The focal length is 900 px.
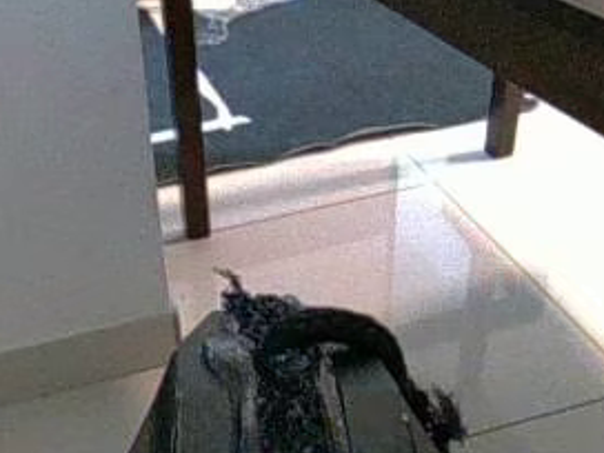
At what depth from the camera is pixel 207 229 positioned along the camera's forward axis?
1.408 meters

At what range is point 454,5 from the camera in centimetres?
59.2

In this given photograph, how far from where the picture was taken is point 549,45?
0.523 metres

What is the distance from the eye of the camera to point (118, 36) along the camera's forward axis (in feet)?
3.177

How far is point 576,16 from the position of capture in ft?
1.634
